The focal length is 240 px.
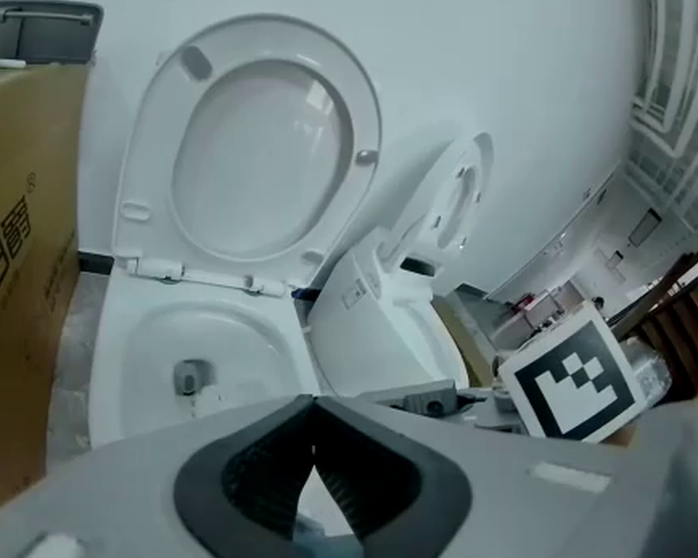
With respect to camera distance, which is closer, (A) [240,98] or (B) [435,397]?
(B) [435,397]

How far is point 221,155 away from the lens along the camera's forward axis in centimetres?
26.4

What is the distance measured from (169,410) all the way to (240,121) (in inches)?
20.08

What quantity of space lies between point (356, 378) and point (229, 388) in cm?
48.2

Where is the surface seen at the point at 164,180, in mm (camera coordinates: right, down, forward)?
(-221, -124, 233)

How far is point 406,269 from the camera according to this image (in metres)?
0.84

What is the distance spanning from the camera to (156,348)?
0.34m

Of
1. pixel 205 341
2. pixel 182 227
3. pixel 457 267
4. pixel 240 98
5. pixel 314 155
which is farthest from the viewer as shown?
pixel 457 267

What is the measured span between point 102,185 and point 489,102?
122.4cm

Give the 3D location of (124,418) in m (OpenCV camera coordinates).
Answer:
(-0.264, 0.174, 0.192)

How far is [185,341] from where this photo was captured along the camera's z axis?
40.1 centimetres

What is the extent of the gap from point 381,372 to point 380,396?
59.5 centimetres

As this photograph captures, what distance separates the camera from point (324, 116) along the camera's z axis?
29.5cm

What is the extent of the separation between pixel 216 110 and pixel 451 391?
37.1cm

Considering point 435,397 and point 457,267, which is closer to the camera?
point 435,397

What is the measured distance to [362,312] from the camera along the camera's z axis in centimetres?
78.4

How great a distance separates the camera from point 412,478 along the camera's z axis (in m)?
0.05

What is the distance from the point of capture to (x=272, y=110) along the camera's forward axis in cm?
25.9

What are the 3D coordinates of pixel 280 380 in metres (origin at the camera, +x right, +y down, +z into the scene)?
(-0.126, 0.195, 0.427)

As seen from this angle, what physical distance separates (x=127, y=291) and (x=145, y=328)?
2.70 inches

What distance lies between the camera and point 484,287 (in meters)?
2.23

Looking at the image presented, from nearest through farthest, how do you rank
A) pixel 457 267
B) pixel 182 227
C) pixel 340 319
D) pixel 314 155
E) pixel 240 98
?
pixel 240 98, pixel 182 227, pixel 314 155, pixel 340 319, pixel 457 267

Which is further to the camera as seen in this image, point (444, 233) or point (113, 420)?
point (444, 233)
